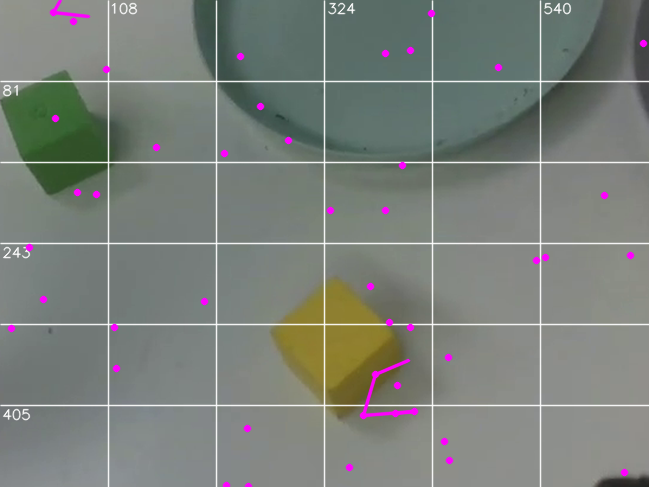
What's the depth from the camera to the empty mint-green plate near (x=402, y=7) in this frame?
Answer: 51.6 centimetres
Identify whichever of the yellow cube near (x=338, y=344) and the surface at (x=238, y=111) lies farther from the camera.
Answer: the surface at (x=238, y=111)
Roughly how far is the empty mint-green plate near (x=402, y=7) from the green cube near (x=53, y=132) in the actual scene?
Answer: 17.3 centimetres
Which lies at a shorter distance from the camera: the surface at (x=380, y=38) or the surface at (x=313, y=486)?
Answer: the surface at (x=313, y=486)
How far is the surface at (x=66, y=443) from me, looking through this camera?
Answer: 44.2 centimetres
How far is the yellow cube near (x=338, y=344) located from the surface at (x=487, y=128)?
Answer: 12.3 centimetres
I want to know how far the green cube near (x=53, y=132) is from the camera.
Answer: 47.0 centimetres
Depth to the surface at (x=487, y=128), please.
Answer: 46.8 centimetres
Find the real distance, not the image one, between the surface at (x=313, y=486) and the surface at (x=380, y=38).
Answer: 21.3 centimetres
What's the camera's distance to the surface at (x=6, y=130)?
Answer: 51.8 centimetres
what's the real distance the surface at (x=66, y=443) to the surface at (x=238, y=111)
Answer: 17.3 centimetres
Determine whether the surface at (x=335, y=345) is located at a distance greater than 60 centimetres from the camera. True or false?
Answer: false
